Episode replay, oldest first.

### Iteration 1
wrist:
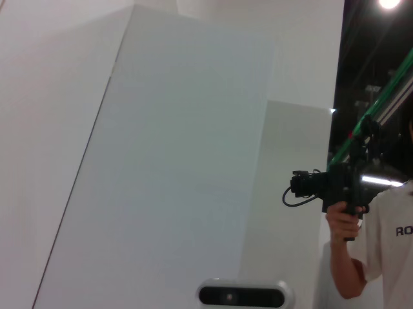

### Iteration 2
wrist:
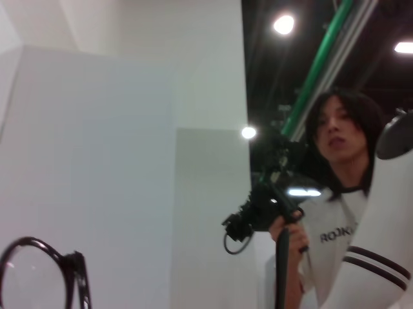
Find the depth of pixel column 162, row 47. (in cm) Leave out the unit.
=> 213.9
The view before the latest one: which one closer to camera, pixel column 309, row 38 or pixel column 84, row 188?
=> pixel column 84, row 188
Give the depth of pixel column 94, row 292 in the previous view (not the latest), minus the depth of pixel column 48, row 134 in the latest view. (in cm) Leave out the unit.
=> -12.0
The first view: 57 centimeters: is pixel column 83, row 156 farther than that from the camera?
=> yep
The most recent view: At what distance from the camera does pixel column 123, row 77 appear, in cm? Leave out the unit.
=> 99.1
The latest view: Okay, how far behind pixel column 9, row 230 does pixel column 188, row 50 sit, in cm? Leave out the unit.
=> 137.1
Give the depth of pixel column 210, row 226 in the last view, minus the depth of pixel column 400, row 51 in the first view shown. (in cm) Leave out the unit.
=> -179.9
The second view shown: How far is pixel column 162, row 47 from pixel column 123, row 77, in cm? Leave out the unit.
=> 121.3
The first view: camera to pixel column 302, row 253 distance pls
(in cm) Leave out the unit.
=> 168.5
